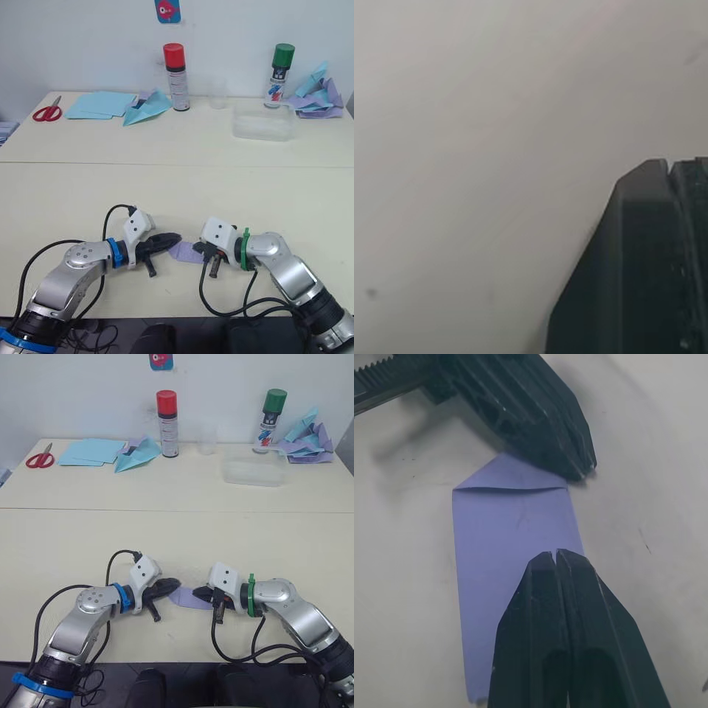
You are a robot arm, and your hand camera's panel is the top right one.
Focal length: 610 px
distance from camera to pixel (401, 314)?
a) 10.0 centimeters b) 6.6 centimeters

a

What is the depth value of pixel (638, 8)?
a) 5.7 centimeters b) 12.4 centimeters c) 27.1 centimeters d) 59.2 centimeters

b

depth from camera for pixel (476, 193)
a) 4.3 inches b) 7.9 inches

a

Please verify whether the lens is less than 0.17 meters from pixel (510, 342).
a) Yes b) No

a

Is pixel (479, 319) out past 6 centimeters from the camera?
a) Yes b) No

a

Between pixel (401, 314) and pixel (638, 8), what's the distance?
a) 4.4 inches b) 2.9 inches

b

